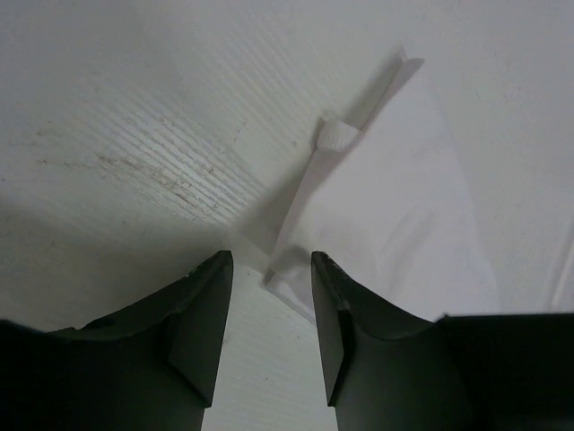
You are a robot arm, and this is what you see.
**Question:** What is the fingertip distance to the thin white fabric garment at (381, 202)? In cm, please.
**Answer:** 10.6

